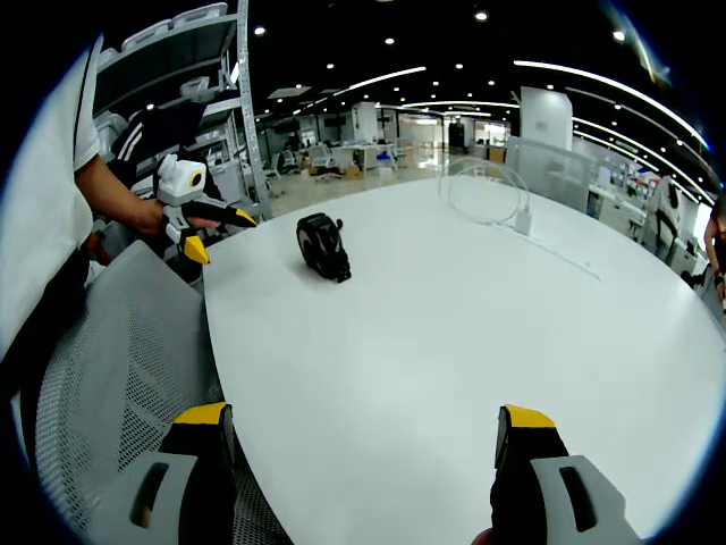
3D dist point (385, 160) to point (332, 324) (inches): 191
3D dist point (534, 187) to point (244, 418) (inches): 52
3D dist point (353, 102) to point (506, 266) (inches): 250
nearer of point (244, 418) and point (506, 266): point (244, 418)
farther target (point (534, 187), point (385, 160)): point (385, 160)
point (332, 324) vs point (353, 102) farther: point (353, 102)
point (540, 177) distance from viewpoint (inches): 34
